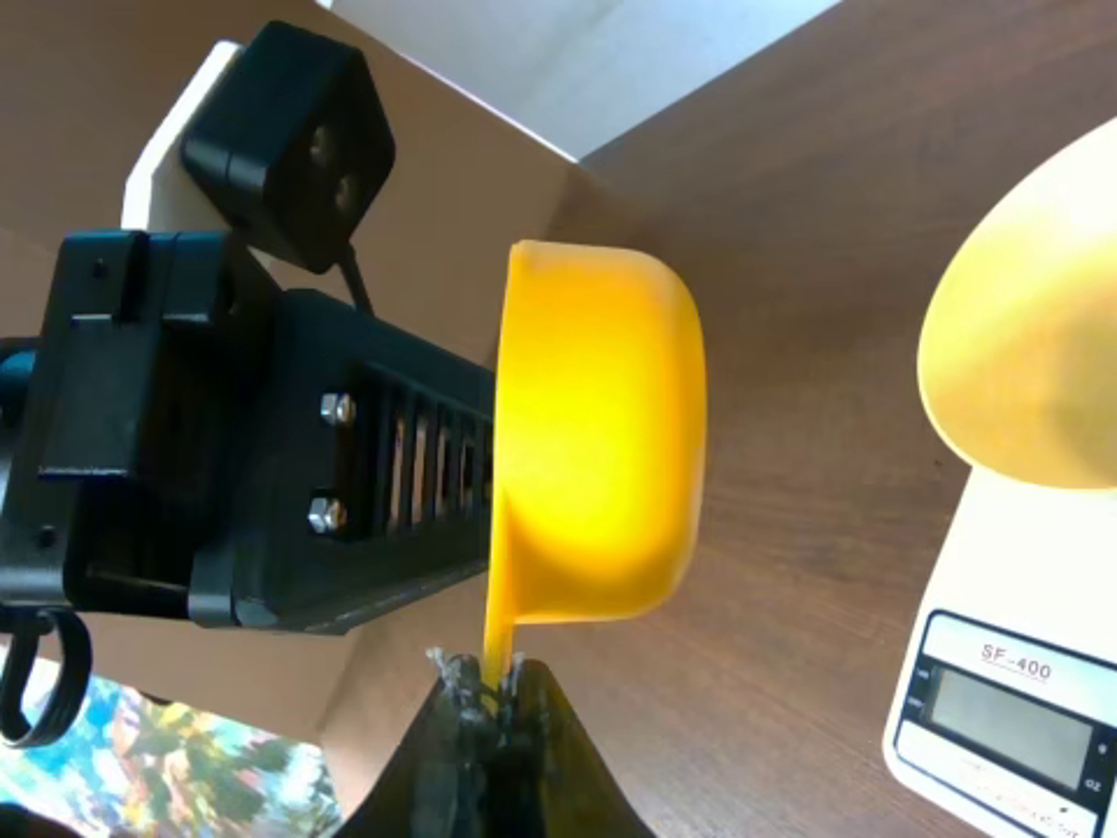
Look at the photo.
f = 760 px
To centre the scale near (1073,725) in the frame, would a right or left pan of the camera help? right
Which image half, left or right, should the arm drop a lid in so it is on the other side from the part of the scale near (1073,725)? left
